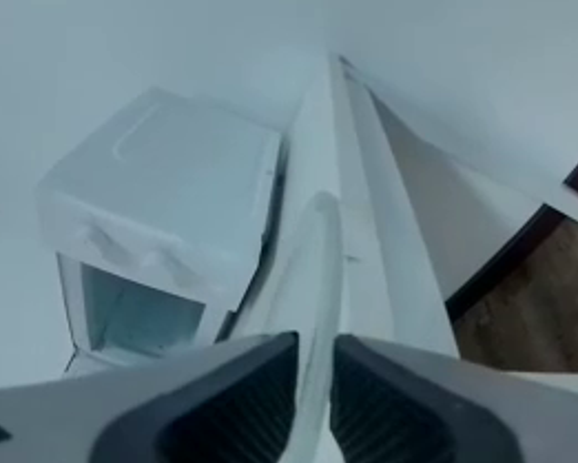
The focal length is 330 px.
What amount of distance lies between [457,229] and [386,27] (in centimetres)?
53.8

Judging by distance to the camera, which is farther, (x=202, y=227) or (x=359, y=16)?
(x=359, y=16)

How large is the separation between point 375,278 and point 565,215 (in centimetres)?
92.8

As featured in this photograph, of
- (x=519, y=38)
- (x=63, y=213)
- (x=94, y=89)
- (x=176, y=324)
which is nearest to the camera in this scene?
(x=63, y=213)

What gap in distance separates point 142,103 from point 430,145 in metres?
0.55

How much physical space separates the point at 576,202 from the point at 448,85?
48.1 cm

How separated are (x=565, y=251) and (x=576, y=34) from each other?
1.880 ft

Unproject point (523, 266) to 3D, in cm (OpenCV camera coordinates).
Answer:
(69.2, 12.8, 86.8)

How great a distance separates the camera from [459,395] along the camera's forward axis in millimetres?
72

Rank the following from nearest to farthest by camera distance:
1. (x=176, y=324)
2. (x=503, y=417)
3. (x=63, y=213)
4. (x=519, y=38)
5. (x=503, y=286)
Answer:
(x=503, y=417), (x=63, y=213), (x=519, y=38), (x=176, y=324), (x=503, y=286)

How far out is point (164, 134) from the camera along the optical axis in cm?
43.5

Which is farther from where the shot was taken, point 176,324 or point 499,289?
point 499,289

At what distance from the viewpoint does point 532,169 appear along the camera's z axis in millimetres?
639

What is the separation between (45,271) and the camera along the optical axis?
2.880ft

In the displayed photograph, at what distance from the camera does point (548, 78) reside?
0.50 metres

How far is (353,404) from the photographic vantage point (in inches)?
3.95

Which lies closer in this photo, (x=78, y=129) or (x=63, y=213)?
(x=63, y=213)

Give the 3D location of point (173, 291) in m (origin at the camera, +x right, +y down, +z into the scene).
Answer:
(-0.130, 0.069, 0.378)

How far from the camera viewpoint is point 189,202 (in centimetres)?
36.1

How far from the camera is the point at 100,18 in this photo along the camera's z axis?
0.49 metres

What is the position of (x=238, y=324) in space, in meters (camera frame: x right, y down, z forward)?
(-0.070, 0.127, 0.459)

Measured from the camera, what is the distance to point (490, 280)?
937mm

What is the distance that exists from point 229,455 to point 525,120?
0.75 m
